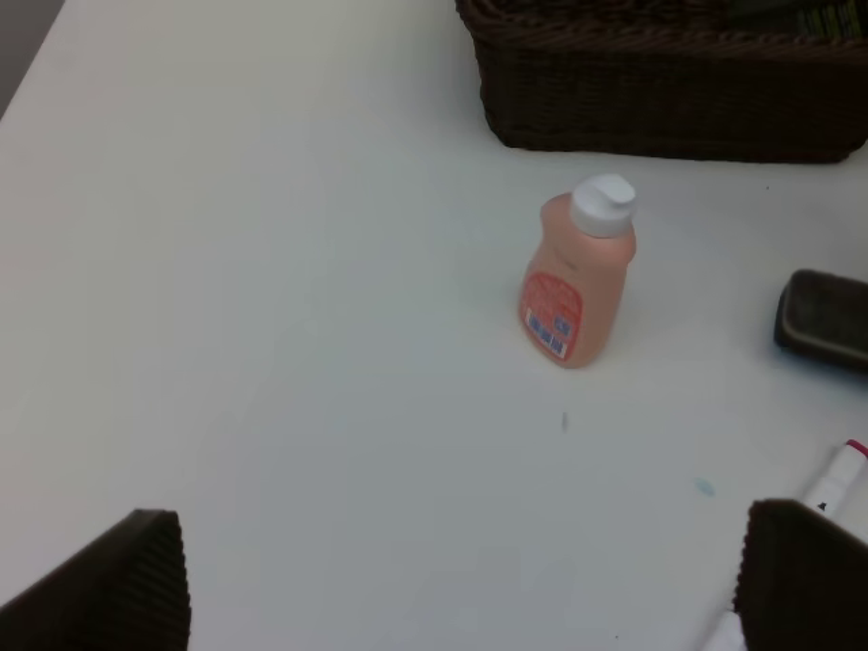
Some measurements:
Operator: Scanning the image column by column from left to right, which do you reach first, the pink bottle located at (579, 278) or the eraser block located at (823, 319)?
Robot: The pink bottle.
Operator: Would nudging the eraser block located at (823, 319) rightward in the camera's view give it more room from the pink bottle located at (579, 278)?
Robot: Yes.
